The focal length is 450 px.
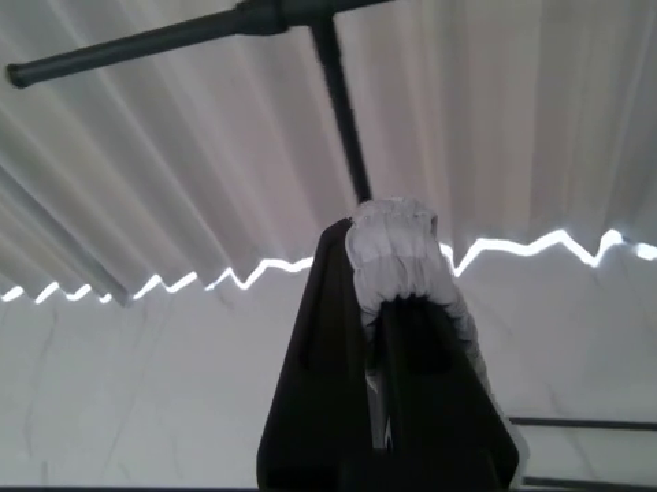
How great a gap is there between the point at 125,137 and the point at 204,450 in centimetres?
95.6

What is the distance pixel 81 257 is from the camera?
1.660 m

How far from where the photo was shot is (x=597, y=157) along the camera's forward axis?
1181mm

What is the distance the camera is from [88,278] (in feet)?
5.663

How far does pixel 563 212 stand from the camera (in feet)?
4.518

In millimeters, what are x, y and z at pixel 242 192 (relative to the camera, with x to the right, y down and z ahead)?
(-277, -175, 1441)

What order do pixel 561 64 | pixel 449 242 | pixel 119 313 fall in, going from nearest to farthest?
pixel 561 64, pixel 449 242, pixel 119 313

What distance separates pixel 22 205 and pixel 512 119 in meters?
1.545

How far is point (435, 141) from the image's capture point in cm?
120.9

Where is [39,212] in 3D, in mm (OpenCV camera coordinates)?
(-994, -115, 1499)

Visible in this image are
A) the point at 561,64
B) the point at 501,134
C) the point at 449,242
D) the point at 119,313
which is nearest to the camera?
the point at 561,64

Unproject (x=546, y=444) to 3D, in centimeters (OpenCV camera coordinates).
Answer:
(53.9, 49.2, 109.6)

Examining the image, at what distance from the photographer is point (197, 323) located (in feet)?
5.318

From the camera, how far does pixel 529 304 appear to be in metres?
1.352

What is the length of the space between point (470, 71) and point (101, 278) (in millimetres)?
1503

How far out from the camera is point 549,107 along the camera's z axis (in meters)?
1.108

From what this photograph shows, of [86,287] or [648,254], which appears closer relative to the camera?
[648,254]

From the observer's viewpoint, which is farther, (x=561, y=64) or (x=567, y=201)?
(x=567, y=201)

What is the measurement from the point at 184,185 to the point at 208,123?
9.37 inches

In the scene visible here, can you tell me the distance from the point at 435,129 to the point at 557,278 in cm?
62.6

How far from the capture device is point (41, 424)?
1513 millimetres

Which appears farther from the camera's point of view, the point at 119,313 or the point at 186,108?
the point at 119,313

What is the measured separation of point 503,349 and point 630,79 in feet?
2.464
